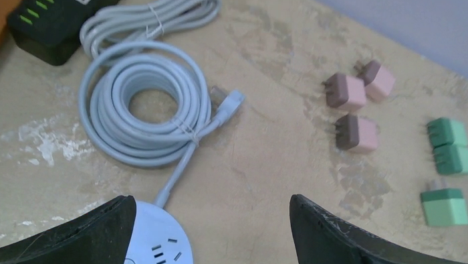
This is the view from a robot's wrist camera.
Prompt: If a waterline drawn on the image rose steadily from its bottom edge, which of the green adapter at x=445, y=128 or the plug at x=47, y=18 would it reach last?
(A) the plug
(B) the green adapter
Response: A

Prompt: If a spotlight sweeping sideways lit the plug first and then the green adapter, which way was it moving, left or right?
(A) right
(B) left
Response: A

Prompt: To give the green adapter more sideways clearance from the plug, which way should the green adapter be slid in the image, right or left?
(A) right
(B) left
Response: A

